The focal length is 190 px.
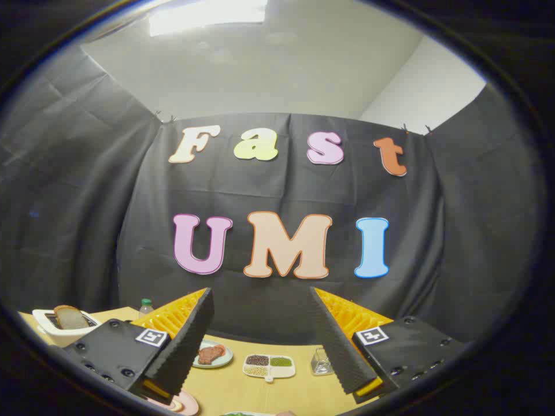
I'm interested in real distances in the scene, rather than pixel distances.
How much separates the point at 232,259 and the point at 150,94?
2.192 m

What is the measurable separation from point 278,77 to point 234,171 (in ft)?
4.477

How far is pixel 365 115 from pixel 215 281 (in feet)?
6.944

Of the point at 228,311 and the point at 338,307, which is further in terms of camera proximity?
the point at 228,311

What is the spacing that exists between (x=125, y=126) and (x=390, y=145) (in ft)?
5.011

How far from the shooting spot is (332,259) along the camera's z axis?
26.08 inches

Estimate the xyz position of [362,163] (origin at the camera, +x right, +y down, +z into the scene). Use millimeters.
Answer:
(372, -222, 748)

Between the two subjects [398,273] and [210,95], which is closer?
[398,273]

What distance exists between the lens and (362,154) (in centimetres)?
76.3

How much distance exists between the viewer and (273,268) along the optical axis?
0.685 m

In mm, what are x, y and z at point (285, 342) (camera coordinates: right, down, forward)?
(48, 659, 611)

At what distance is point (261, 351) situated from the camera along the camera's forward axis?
515 mm

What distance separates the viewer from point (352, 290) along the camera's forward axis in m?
0.621

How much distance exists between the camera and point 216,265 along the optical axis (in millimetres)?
713

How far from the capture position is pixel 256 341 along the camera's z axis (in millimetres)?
617

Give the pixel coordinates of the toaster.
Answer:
(65, 334)

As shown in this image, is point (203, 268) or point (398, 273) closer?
point (398, 273)

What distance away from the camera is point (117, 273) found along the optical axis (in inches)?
27.19
